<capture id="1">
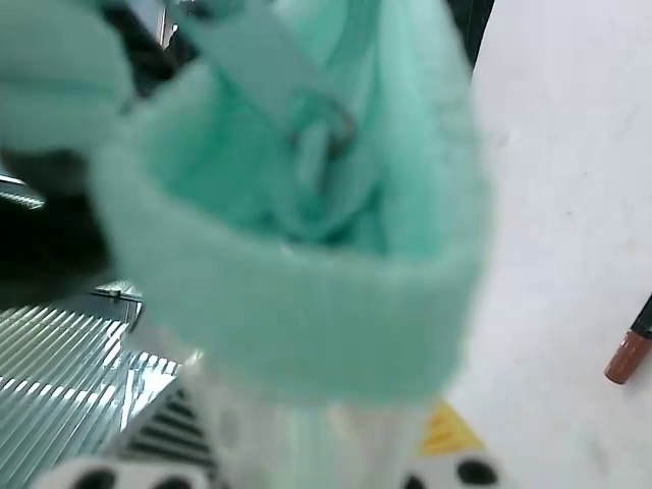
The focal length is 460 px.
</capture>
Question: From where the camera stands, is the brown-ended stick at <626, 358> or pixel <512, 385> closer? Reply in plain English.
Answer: It's the brown-ended stick at <626, 358>.

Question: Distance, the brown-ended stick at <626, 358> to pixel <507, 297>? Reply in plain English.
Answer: About 11.1 cm, straight-line.

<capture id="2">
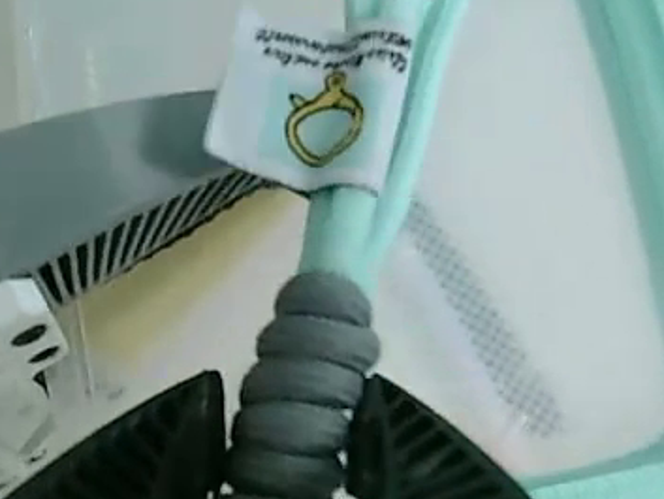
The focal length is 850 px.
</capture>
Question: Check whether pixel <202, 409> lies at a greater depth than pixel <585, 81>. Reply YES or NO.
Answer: NO.

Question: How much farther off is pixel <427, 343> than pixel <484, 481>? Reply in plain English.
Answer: Looks like 19.7 cm.

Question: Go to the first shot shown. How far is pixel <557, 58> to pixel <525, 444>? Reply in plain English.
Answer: They're about 24.4 cm apart.

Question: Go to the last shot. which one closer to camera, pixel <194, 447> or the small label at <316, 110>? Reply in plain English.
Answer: That's pixel <194, 447>.

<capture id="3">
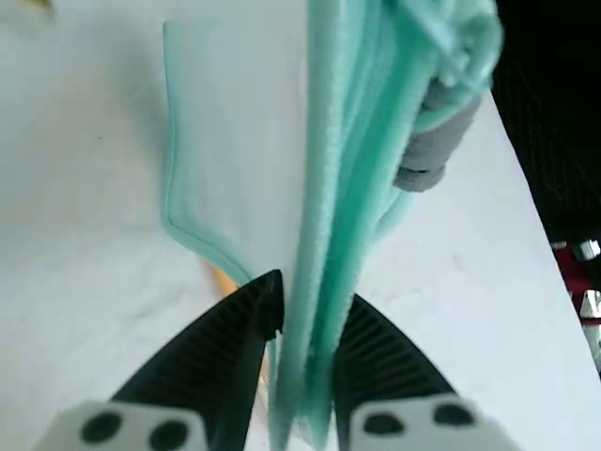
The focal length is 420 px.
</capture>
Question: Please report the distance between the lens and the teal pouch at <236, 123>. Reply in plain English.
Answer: Roughly 19.7 cm from the viewpoint.

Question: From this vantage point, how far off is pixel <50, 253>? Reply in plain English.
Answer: It's 22.2 cm away.

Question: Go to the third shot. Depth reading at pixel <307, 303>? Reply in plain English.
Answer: It's roughly 8.2 cm from the lens.

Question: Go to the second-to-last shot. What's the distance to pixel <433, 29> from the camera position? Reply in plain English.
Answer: About 15.2 cm from the camera.

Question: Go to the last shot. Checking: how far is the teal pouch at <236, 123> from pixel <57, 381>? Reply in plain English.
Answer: It comes to 15.8 cm.

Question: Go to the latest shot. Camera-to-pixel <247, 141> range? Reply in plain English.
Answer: About 19.6 cm.

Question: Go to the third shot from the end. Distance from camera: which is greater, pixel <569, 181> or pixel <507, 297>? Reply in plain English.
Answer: That's pixel <507, 297>.

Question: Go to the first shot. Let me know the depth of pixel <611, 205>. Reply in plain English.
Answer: Maybe 23.4 cm.

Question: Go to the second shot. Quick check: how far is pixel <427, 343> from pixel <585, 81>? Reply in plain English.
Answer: Roughly 11.5 cm in a straight line.

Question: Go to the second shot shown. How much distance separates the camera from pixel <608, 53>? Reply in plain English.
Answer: 32.7 cm from the camera.

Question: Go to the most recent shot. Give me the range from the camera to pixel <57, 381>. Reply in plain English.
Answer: About 21.5 cm from the camera.

